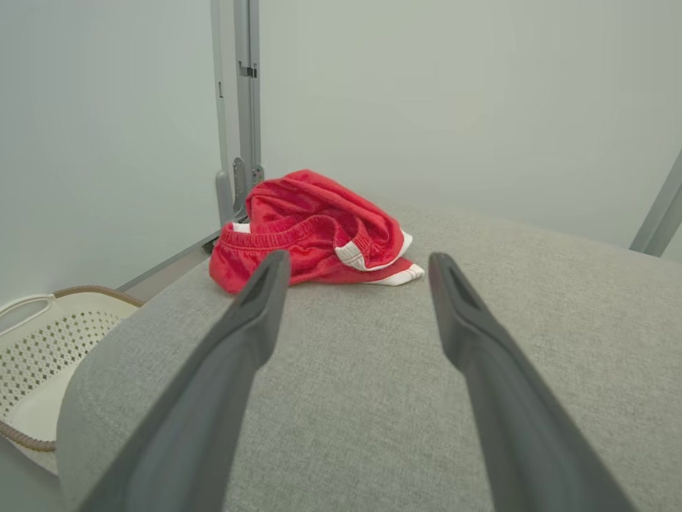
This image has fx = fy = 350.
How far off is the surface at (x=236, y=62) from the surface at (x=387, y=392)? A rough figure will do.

864 mm

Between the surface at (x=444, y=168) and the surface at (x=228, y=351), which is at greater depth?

The surface at (x=444, y=168)

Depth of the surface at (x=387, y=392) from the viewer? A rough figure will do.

250 mm

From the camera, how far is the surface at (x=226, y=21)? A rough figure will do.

759 mm

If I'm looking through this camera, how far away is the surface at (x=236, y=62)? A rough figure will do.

829 mm

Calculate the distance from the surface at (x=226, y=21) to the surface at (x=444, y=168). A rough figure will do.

604 mm

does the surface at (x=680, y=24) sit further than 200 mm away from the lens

Yes

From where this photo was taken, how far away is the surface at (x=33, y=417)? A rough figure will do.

623 mm

